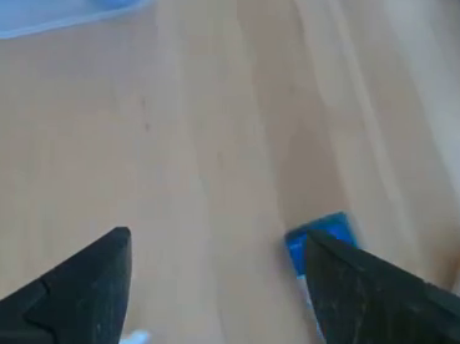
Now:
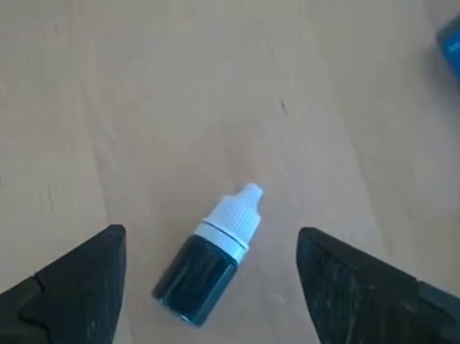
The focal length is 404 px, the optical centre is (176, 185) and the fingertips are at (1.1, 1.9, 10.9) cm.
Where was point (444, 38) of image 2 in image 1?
[286, 240]
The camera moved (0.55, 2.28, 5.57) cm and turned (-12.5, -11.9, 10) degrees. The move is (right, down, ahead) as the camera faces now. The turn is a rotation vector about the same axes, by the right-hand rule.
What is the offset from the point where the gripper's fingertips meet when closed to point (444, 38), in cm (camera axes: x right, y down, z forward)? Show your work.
In image 1: (286, 240)
Lens distortion: small
Corrected for the turn = (286, 240) rotated by (12.5, 11.9, -10) degrees = (384, 123)
Parallax in y = 123 - 38 = 85 px
Pixels from centre = 123 - 185 = -62 px
Depth = (focal length * move down - pixels from centre * move ahead) / parallax = (404 * 2.28 - (-62) * 5.57) / 85 = (921.12 - (-345.34)) / 85 = 1266.46 / 85 = 14.9 cm
Right of the camera = (x - centre x) * depth / focal length = (444 - 176) * 14.9 / 404 = 9.9 cm
Down from the camera = (y - centre y) * depth / focal length = (38 - 185) * 14.9 / 404 = -5.4 cm
From the fingertips = (right, down, depth) - fingertips = (9.9, -5.4, 14.9) - (1.1, 1.9, 10.9) = (8.8, -7.3, 4.0) cm
Is that point where the fingertips would close? no
